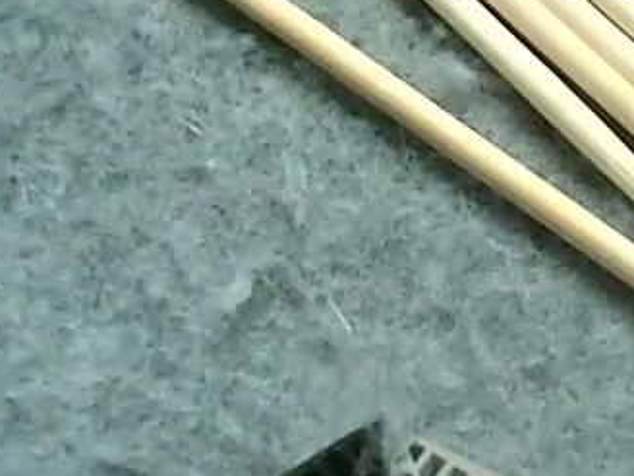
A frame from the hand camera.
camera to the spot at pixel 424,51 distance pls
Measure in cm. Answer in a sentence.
The spot at pixel 424,51 has a depth from the camera of 14.3 cm.
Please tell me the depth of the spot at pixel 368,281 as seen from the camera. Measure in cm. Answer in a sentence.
In camera coordinates, the spot at pixel 368,281 has a depth of 13.7 cm.
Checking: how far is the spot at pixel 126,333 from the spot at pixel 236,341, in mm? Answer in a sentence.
The spot at pixel 126,333 and the spot at pixel 236,341 sit about 17 mm from each other.
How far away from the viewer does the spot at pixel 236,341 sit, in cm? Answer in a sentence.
The camera sees the spot at pixel 236,341 at a depth of 13.8 cm.
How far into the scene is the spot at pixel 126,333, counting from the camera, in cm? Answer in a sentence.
The spot at pixel 126,333 sits 14.1 cm from the camera.
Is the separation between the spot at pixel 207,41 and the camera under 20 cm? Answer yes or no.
yes
